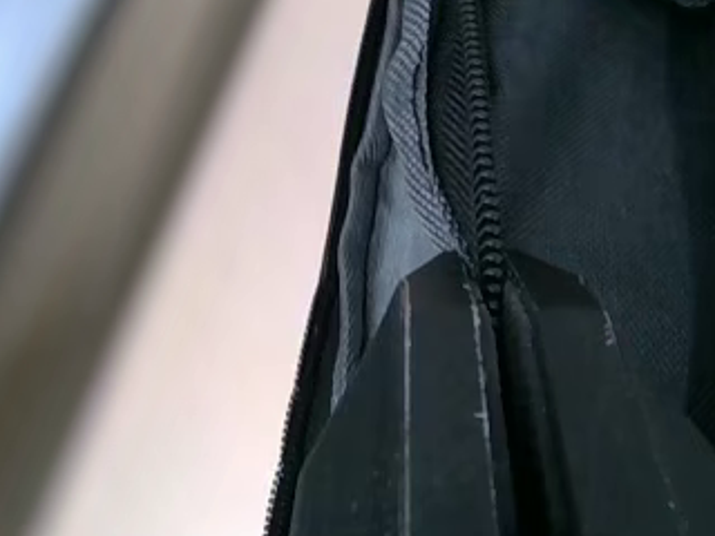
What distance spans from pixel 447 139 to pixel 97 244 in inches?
4.38

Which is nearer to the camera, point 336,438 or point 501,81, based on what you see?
point 336,438

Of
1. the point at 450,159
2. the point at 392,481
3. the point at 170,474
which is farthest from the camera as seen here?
the point at 170,474

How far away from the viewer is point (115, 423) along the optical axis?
0.172 m

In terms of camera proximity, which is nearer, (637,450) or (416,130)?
(637,450)

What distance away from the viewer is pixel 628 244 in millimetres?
107

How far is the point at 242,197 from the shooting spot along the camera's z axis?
0.636ft

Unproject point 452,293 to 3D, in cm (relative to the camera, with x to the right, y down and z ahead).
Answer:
(0.9, 0.2, 8.0)

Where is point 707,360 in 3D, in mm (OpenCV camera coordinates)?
(41, 11, 100)

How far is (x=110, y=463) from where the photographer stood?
0.553 ft

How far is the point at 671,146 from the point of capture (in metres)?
0.117

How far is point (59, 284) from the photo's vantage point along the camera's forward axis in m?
0.184

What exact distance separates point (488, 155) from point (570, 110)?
2.8cm

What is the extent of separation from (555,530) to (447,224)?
3.9cm

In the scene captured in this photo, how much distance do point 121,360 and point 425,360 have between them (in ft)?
0.391

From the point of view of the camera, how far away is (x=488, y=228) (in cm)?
8.9

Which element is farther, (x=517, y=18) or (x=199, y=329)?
(x=199, y=329)

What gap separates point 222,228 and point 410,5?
8.8 centimetres

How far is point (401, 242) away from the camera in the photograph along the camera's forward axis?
0.330 ft

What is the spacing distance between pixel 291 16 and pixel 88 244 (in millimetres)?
74

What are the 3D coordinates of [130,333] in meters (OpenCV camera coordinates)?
(-0.046, 0.013, 0.180)

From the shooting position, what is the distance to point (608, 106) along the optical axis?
0.119 metres

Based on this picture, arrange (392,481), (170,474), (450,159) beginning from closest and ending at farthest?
(392,481), (450,159), (170,474)
